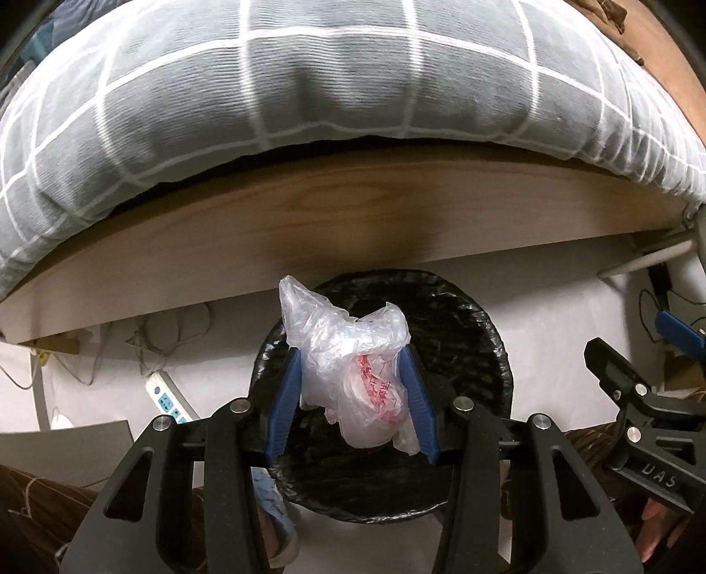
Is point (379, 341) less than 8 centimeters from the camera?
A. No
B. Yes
A. No

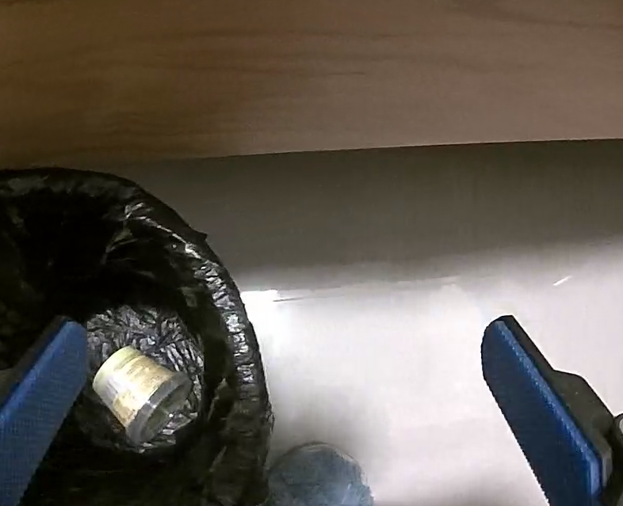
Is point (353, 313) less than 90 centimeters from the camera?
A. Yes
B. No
A. Yes

